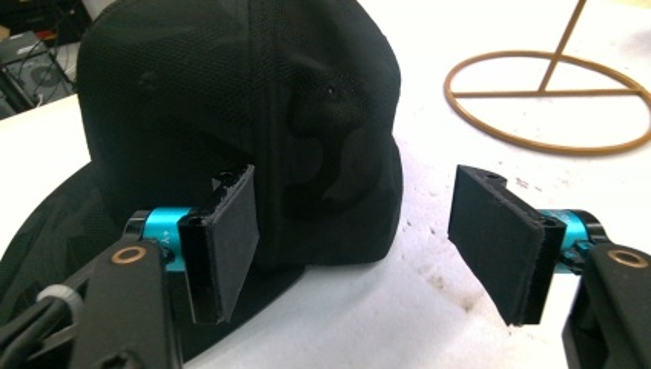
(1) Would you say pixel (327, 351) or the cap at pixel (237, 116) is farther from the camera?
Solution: pixel (327, 351)
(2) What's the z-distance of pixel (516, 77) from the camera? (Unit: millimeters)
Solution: approximately 318 millimeters
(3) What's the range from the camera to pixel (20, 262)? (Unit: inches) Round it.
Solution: approximately 7 inches
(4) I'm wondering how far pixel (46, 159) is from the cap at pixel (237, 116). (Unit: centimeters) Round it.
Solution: approximately 24 centimeters
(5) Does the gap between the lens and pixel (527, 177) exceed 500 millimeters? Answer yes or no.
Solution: no
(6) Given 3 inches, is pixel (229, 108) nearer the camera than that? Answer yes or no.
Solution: no
